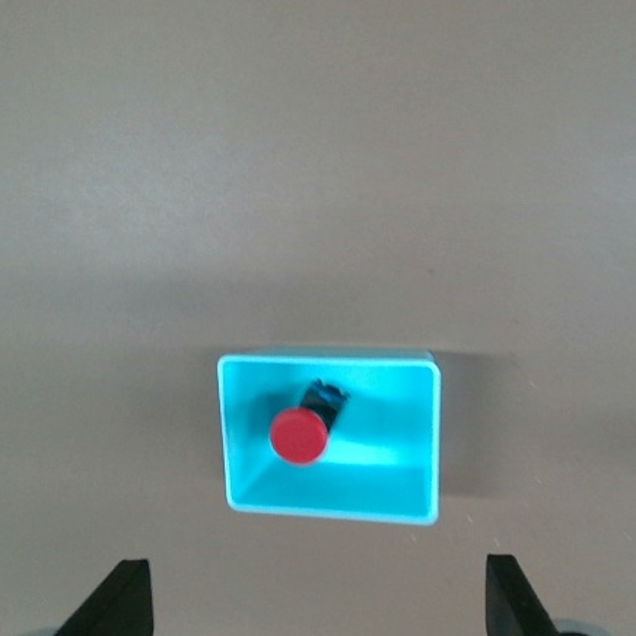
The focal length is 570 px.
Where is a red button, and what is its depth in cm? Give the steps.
Location: (299, 431)
Edges: (270, 436), (327, 436)
Size in the image = 327 - 270 = 57 px
True size: about 3.7 cm
Distance = focal length * true size / size in the image = 570 * 3.7 / 57 = 37.0 cm
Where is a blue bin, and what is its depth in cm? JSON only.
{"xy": [377, 470], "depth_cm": 43.0}
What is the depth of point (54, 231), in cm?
44.5
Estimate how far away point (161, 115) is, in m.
0.41
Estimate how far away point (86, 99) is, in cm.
41.8
